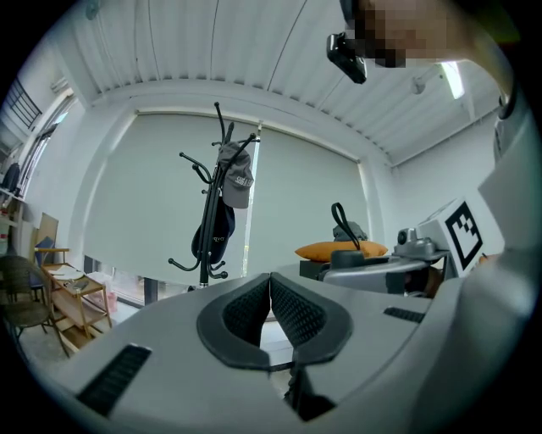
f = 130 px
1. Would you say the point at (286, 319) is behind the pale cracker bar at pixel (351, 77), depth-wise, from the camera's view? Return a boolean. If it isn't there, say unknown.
unknown
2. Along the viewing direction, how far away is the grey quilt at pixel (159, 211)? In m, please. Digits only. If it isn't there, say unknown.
unknown
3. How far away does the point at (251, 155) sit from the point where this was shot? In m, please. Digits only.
1.29
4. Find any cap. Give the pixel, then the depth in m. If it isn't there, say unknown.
(238, 174), 0.46 m
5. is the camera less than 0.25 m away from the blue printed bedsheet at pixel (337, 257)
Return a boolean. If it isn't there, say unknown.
unknown
